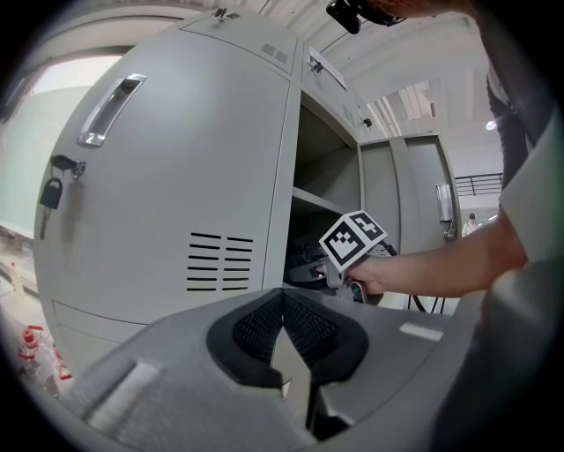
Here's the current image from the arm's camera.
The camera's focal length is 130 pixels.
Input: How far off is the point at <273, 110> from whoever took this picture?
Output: ~171 mm
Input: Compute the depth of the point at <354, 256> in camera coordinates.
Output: ~177 mm
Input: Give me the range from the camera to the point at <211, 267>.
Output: ~121 mm
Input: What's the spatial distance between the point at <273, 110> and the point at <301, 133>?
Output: ~212 mm
